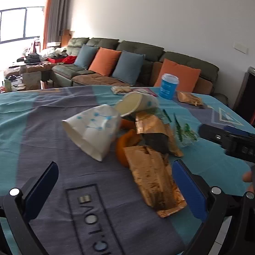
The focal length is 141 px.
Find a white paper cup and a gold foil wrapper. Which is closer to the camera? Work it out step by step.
White paper cup: at (93, 129), depth ≈ 20.0 cm
Gold foil wrapper: at (150, 177), depth ≈ 15.0 cm
Comparison: 15.0 < 20.0
Closer to the camera: gold foil wrapper
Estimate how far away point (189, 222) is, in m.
0.118
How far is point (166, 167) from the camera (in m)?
0.163
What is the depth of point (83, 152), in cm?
20.4
